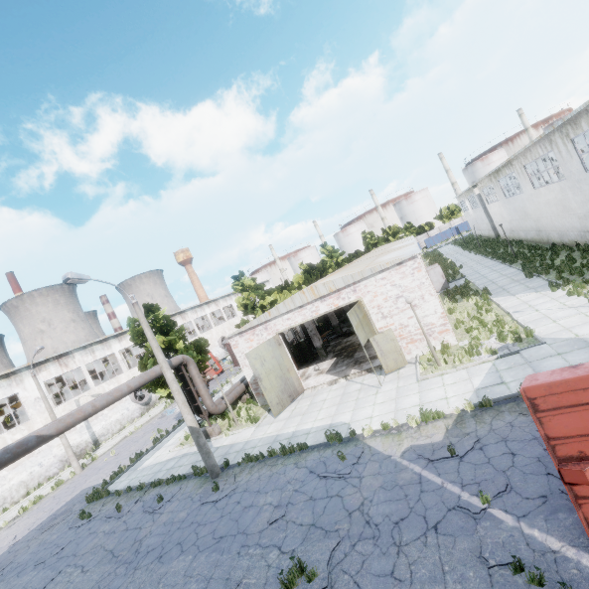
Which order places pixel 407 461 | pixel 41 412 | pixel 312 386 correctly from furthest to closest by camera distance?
pixel 41 412 → pixel 312 386 → pixel 407 461

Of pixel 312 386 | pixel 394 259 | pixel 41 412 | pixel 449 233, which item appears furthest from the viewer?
pixel 449 233

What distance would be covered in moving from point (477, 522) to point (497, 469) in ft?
5.35

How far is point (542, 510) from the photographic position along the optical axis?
6.54 metres

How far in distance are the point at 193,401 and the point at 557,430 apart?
18957 millimetres

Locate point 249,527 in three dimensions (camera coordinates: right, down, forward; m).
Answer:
(-1.39, 7.27, 10.09)

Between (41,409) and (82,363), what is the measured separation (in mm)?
5610

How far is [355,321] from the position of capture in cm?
1552

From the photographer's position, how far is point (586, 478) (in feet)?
16.5

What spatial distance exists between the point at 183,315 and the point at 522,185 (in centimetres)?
4402

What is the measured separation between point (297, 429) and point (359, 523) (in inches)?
278

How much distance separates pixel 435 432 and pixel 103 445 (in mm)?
32754

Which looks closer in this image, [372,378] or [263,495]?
[263,495]

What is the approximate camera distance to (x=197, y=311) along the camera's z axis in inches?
2026

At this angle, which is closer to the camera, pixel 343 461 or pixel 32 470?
pixel 343 461

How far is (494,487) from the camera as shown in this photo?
7509 millimetres

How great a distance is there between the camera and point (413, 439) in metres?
10.6

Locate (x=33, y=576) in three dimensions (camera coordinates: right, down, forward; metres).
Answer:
(-10.71, 11.57, 13.31)

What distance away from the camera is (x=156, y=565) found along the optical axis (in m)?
10.4

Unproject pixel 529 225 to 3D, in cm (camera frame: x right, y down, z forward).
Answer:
(2194, -639, 2955)

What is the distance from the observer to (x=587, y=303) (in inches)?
553

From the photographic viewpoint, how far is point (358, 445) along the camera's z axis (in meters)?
11.7

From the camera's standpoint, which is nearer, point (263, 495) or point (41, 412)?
point (263, 495)
